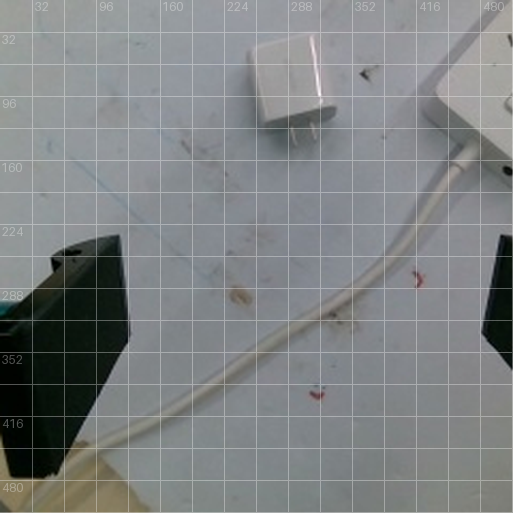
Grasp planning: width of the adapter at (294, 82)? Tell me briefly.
The adapter at (294, 82): about 4.4 cm.
